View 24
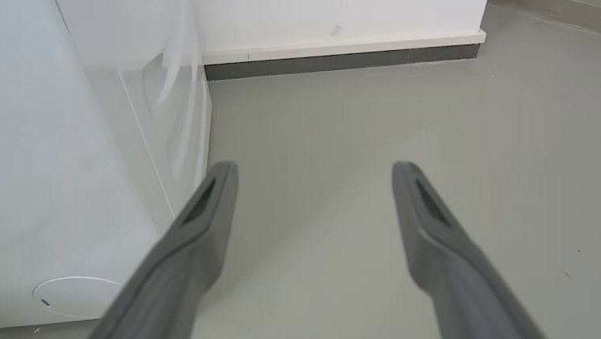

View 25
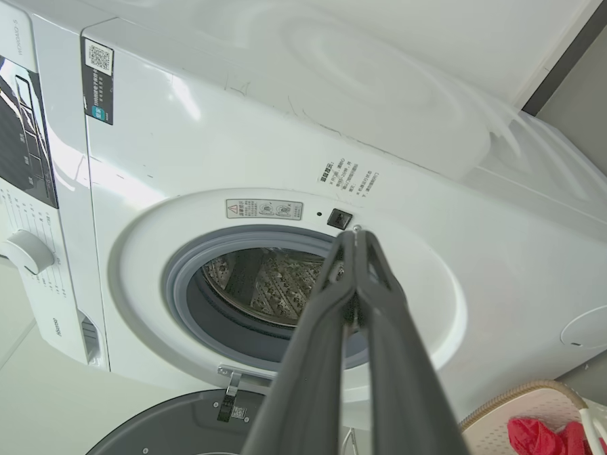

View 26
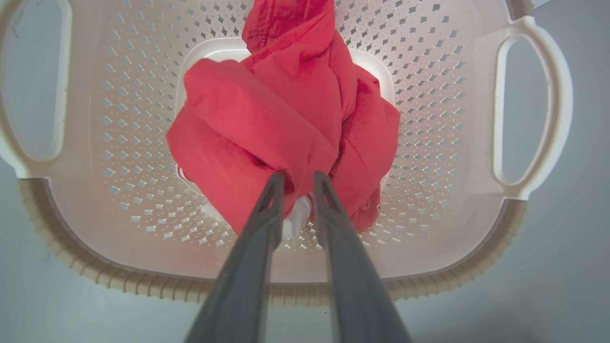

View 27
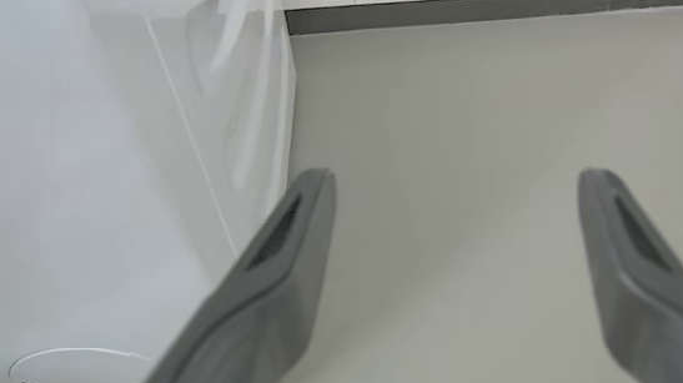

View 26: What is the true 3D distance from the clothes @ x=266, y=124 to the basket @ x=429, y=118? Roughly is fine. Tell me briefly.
Just about 0.19 metres.
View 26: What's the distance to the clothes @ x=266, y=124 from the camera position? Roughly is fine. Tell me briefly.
0.12 metres.
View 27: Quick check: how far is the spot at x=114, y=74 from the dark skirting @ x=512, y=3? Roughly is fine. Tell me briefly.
Just about 0.74 metres.
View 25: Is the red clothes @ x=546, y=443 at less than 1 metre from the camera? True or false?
True.
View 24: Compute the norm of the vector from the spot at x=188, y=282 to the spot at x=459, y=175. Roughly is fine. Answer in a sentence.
It's about 0.70 metres.
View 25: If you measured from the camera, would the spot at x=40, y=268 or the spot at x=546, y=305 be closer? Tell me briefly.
Should be the spot at x=546, y=305.
